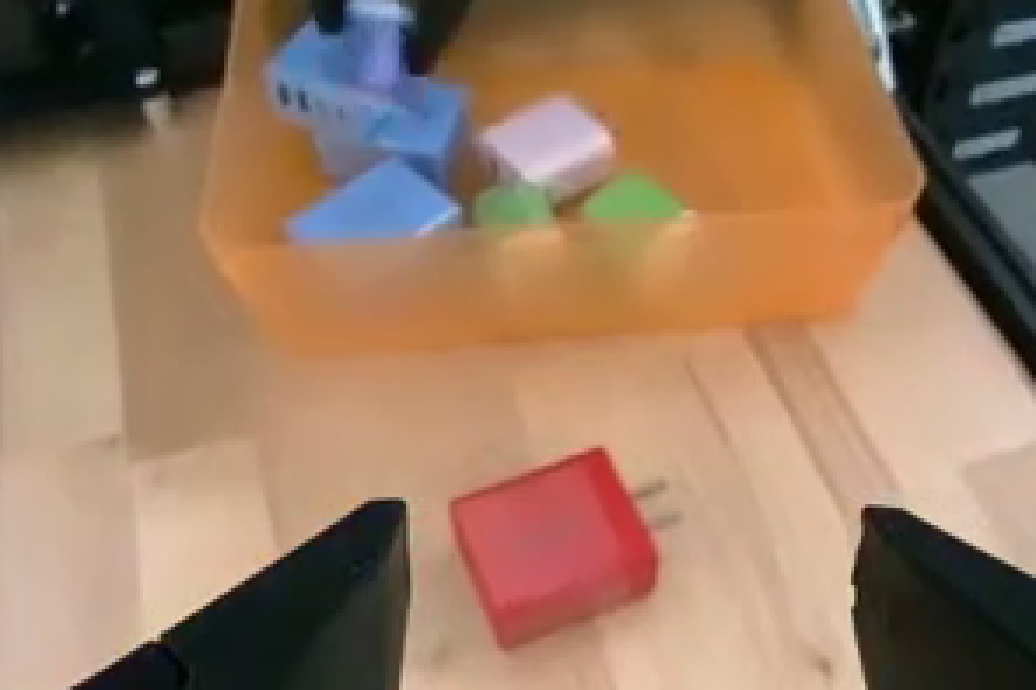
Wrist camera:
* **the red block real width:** 56 mm
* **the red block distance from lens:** 358 mm
